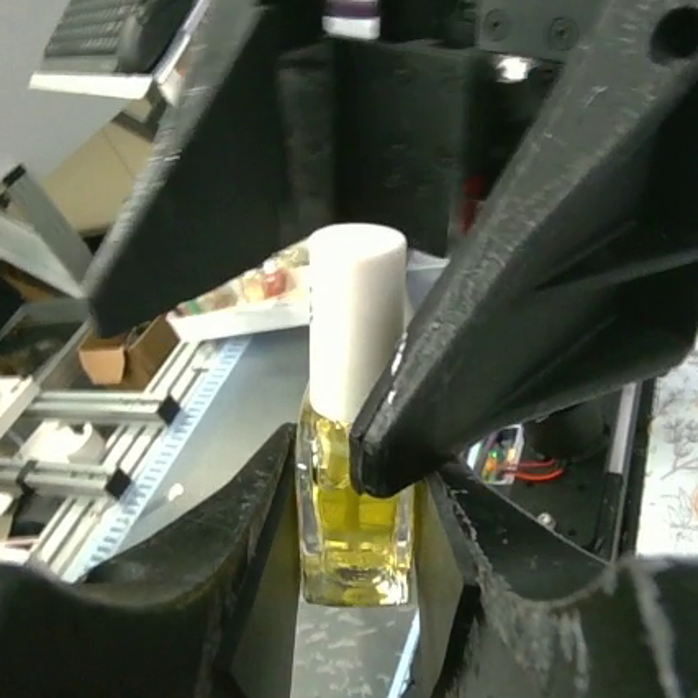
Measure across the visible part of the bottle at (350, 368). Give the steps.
Actual size ≈ 6.6 cm
Edges: (347, 224), (357, 604)
Size in pixels = √((357 - 347)² + (604 - 224)²) = 380 px
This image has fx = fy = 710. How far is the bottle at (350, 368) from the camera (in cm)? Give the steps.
Depth = focal length · actual size / size in pixels = 710 · 6.6 / 380 = 12.3 cm
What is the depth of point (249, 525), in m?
0.089
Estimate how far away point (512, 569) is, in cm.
7.2
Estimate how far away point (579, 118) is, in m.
0.104
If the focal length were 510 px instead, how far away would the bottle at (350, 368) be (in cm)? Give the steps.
Depth = focal length · actual size / size in pixels = 510 · 6.6 / 380 = 8.9 cm
